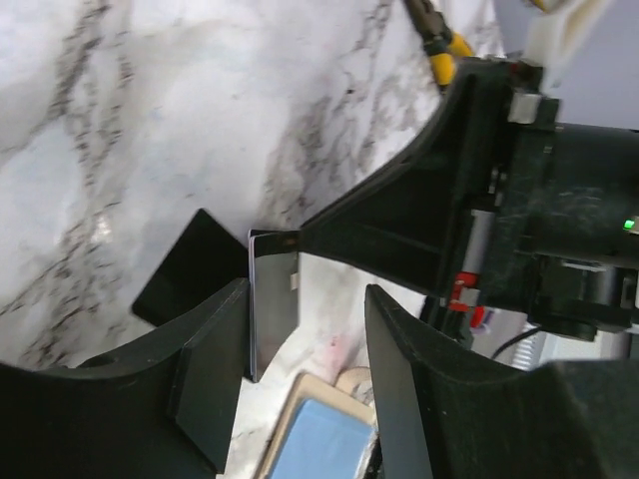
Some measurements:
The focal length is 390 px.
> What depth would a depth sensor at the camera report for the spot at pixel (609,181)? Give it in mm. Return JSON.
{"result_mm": 141}
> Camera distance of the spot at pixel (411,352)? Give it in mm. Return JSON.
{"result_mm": 81}
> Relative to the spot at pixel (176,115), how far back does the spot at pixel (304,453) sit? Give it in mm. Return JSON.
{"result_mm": 72}
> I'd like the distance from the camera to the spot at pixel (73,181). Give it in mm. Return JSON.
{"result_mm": 134}
